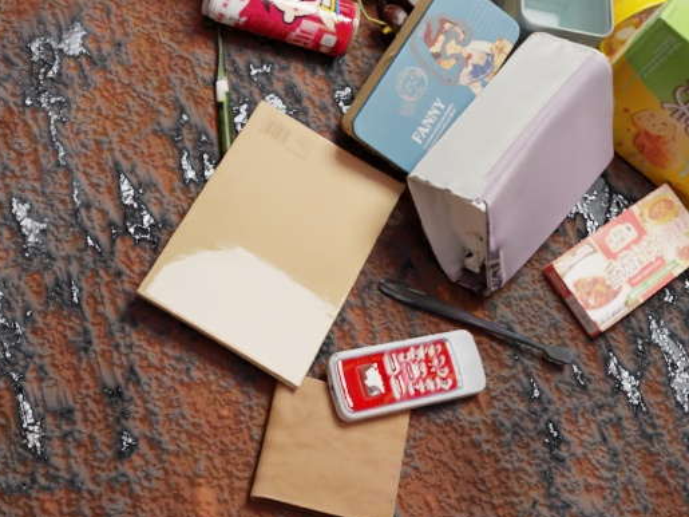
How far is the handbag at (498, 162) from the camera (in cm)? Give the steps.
Edge pixels: (607, 58), (434, 255)
Actual span ≈ 22.7 cm
Span in the image = √((607 − 434)² + (255 − 58)²) = 262 px
Focal length ≈ 1230 px
Depth = focal length × actual span ÷ span in the image = 1230 × 22.7 ÷ 262 = 106.6 cm
